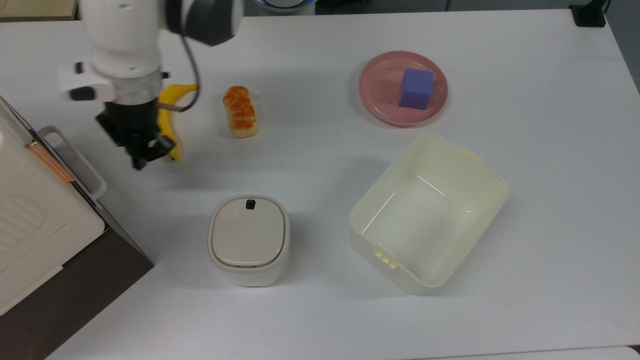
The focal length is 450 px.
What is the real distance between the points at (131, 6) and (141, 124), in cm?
19.2
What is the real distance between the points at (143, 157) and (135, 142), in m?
0.049
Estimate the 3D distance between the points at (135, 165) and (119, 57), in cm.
25.7
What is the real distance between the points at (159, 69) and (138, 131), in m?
0.125
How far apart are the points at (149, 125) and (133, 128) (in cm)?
2.3
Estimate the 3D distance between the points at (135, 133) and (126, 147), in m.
0.064
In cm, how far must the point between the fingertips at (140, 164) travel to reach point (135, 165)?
1.2
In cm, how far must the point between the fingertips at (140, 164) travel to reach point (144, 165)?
1.9
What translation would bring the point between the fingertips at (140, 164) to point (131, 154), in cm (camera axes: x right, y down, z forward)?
0.0, -1.6, -3.4
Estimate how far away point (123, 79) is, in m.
0.556
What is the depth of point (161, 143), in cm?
67.8
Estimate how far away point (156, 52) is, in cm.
56.8
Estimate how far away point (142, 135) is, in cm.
67.1
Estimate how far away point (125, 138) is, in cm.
68.8
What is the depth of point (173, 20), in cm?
57.5
